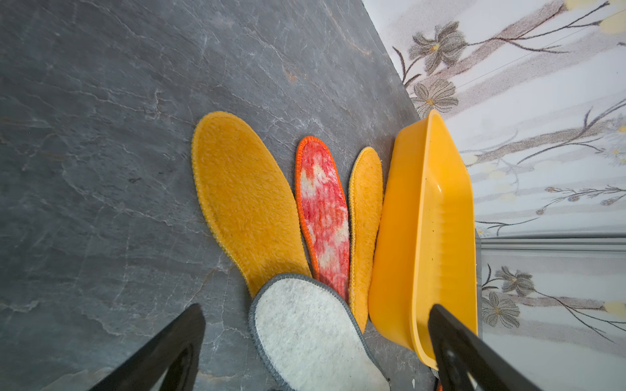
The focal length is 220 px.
1. The spot at 87,64 or the spot at 179,96: which one is nearer the camera?
The spot at 87,64.
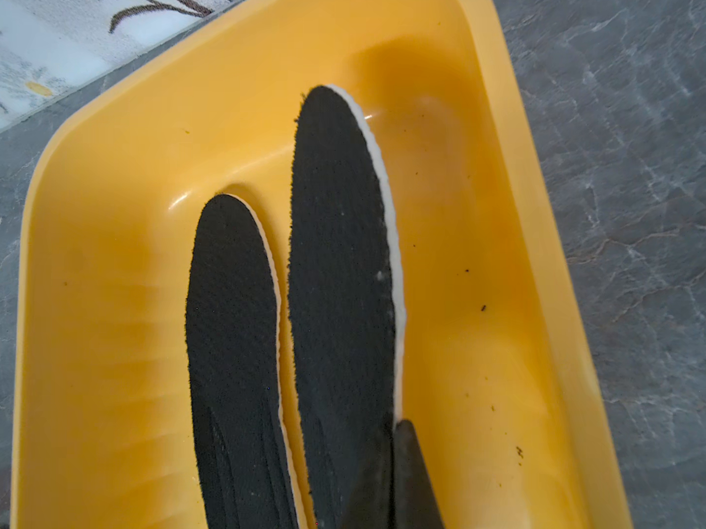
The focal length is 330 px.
2. The spot at 267,126 or the spot at 643,484: which one is nearer the camera?
The spot at 643,484.
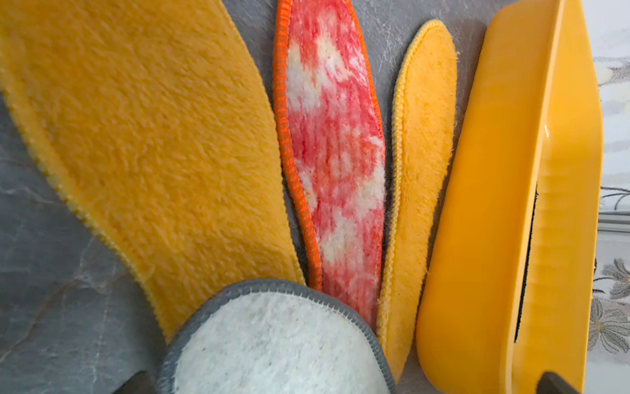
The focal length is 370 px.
3. The spot at 77,137 or the spot at 208,351: which one is nearer the camera?
The spot at 77,137.
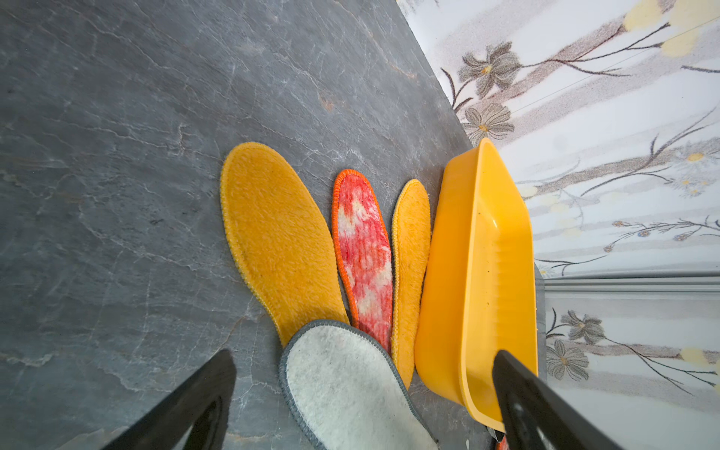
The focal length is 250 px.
4. The spot at 425,401 or the spot at 462,358: which one is nearer the camera?
The spot at 462,358.
